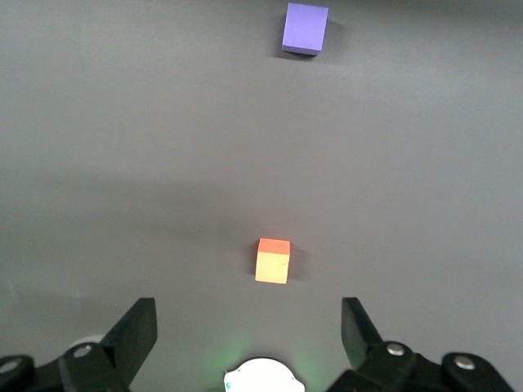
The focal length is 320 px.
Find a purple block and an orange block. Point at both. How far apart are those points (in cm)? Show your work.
Purple block: pixel (306, 28), depth ≈ 47.9 cm
Orange block: pixel (273, 259), depth ≈ 59.5 cm
Difference in the image plane ≈ 37.7 cm
Depth difference = 59.5 - 47.9 = 11.6 cm
Total distance = sqrt(difference in the image plane^2 + depth difference^2) = sqrt(37.7^2 + 11.6^2) = 39.4 cm
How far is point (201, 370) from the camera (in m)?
0.754
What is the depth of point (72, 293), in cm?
71.3
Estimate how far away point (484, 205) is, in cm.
59.7
